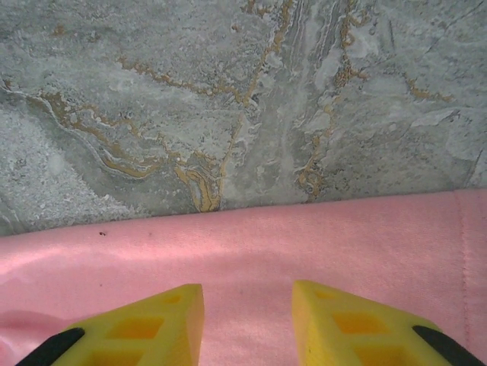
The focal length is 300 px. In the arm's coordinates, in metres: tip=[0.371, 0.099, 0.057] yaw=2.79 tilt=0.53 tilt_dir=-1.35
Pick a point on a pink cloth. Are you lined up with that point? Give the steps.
Pink cloth: pixel (409, 253)
Going straight down, the gripper lands at: (274, 262)
Error right in the picture: about 0.054 m
Error up in the picture: about 0.006 m
Picture right, in the arm's axes = (cos(yaw), sin(yaw)) = (cos(2.79), sin(2.79)) = (-0.939, 0.344)
Picture up, in the arm's axes = (-sin(yaw), cos(yaw)) = (-0.344, -0.939)
Move = error right * picture right + error up * picture up = 0.054 * (-0.939, 0.344) + 0.006 * (-0.344, -0.939) = (-0.053, 0.013) m
Goal = tip + move = (0.371, 0.099) + (-0.053, 0.013) = (0.318, 0.112) m
Length of the move = sqrt((-0.053)^2 + 0.013^2) = 0.055 m
Lined up (within 0.02 m)? 0.055 >= 0.02, so no
